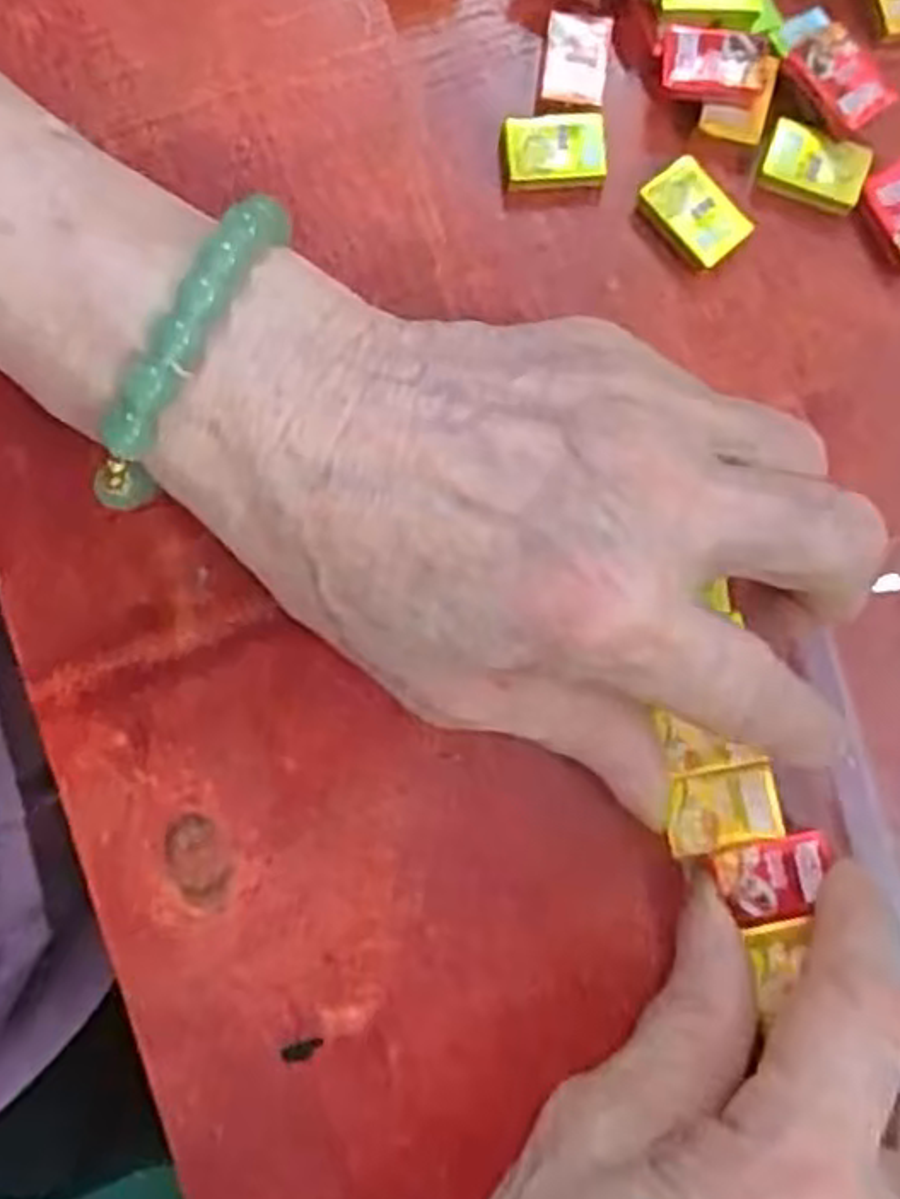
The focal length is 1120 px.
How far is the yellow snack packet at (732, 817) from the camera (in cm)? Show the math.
Edges: (667, 811), (783, 811)
Physical size: about 2.5 cm
Apparent size = 783 - 667 = 116 px
Distance = focal length * physical size / apparent size = 1120 * 2.5 / 116 = 24.1 cm
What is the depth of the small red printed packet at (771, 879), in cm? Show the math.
Edges: (716, 889), (832, 860)
Physical size: about 2.5 cm
Apparent size = sqrt((832 - 716)^2 + (889 - 860)^2) = 120 px
Distance = focal length * physical size / apparent size = 1120 * 2.5 / 120 = 23.3 cm
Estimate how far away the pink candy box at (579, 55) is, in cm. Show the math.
Edges: (574, 12), (574, 111)
Physical size: about 2.5 cm
Apparent size = 111 - 12 = 99 px
Distance = focal length * physical size / apparent size = 1120 * 2.5 / 99 = 28.3 cm
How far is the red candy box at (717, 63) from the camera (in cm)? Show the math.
Edges: (656, 58), (764, 58)
Physical size: about 2.7 cm
Apparent size = 764 - 656 = 108 px
Distance = focal length * physical size / apparent size = 1120 * 2.7 / 108 = 28.0 cm
